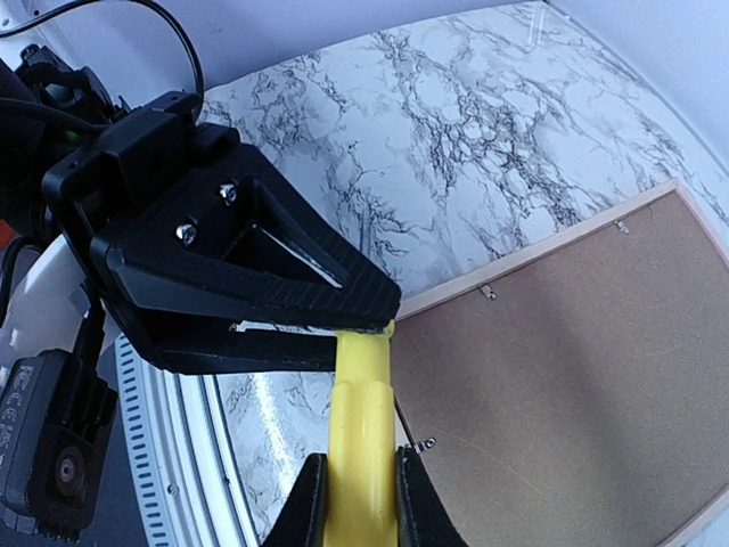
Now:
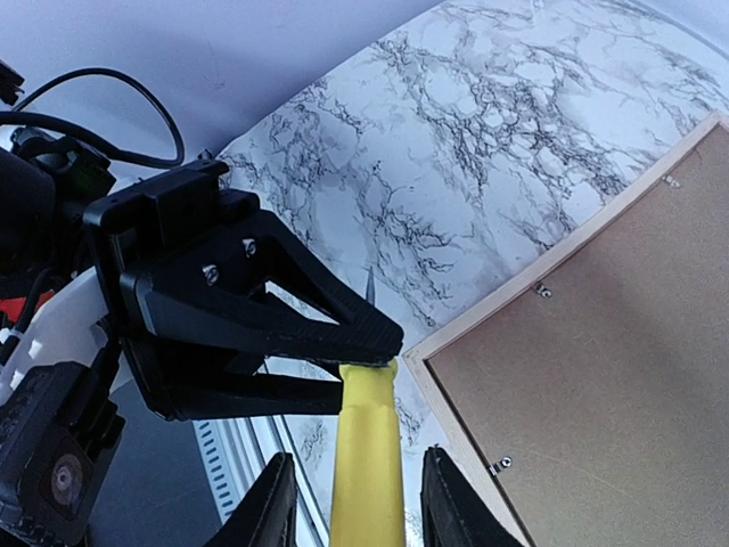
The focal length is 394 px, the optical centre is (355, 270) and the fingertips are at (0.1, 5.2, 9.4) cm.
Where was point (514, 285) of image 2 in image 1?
[462, 282]
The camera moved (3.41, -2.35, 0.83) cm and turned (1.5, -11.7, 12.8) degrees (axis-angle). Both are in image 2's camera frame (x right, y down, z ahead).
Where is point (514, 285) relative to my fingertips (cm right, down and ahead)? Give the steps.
Match in image 1: (462, 282)
Lens distortion: too large to triangulate
Estimated depth ≈ 31.4 cm
Right of the camera ≈ 13.5 cm
Down from the camera ≈ 1.2 cm
Offset = (right, down, depth) − fingertips = (13.5, 1.2, 31.4) − (0.1, 5.2, 9.4) = (13.4, -4.0, 22.0) cm
If I closed now, would that point be between the fingertips? no
